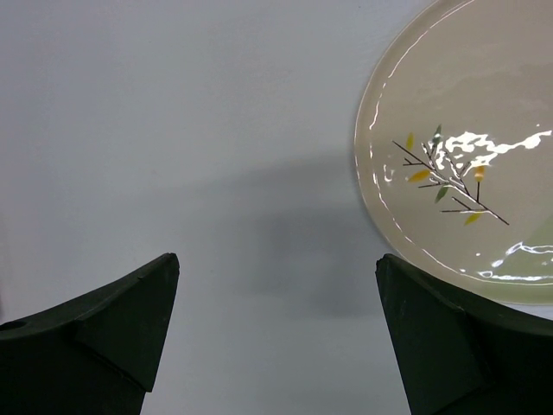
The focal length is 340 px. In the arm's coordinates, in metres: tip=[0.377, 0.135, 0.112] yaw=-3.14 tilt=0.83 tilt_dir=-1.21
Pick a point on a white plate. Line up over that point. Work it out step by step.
White plate: pixel (467, 69)
Spot straight below the gripper: (334, 225)
Offset right in the image ≈ 0.088 m
Offset up in the image ≈ 0.107 m
Image right, in the arm's axes = (cos(yaw), sin(yaw)) = (cos(-3.14), sin(-3.14)) = (-1.000, -0.002)
Image up, in the arm's axes = (-sin(yaw), cos(yaw)) = (0.002, -1.000)
Move = offset right × image right + offset up × image up = 0.088 × (-1.000, -0.002) + 0.107 × (0.002, -1.000) = (-0.088, -0.107) m
Goal = tip + move = (0.377, 0.135) + (-0.088, -0.107) = (0.289, 0.028) m
Length of the move = √((-0.088)² + (-0.107)²) = 0.139 m
Lined up before the move (within 0.02 m)? 0.139 ≥ 0.02, so no
